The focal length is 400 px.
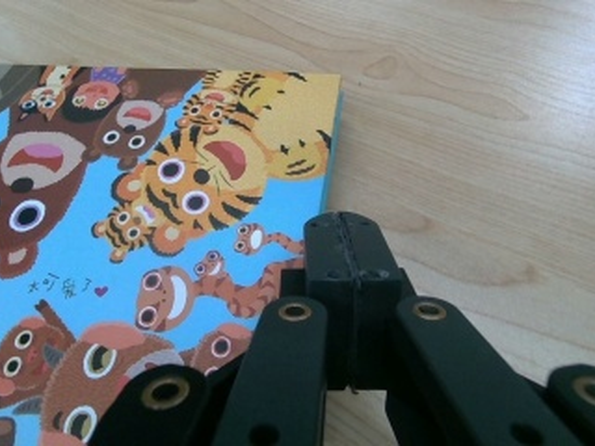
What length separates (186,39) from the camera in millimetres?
184

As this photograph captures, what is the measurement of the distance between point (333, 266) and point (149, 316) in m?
0.059

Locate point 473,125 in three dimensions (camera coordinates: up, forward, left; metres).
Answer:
(0.035, 0.143, -0.063)

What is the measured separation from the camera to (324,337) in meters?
0.062

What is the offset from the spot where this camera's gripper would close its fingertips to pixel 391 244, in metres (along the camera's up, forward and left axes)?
(0.002, 0.013, -0.018)

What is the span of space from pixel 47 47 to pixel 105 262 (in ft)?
0.448

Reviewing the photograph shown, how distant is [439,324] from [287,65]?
134 mm

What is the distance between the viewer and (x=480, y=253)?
120 millimetres

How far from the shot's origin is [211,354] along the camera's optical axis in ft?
0.302

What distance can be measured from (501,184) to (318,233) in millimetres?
75

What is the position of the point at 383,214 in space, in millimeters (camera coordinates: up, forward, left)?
(3, 130, -28)

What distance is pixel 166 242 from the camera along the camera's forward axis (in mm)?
120

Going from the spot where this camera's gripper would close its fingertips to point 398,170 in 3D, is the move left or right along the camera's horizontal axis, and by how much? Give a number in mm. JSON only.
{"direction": "right", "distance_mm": 24}

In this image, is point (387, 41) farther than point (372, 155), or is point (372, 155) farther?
point (387, 41)

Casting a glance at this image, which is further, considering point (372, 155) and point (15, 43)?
point (15, 43)

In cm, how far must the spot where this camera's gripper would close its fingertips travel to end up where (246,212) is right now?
2.8

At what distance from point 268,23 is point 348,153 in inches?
3.27

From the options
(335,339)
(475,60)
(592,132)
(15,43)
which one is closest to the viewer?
(335,339)

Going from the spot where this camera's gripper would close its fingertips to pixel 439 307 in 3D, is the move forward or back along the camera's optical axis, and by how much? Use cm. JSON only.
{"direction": "back", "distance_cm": 4.2}

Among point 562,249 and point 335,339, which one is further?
point 562,249

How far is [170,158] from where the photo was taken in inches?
5.31

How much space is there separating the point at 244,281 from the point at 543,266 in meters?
0.086

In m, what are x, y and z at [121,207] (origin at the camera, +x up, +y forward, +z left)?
(0.005, 0.127, 0.055)

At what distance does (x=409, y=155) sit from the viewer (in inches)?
5.50

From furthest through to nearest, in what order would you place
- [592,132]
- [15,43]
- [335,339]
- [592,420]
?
1. [15,43]
2. [592,132]
3. [335,339]
4. [592,420]

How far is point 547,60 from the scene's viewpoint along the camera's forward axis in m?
0.153

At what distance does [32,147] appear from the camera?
0.461 feet
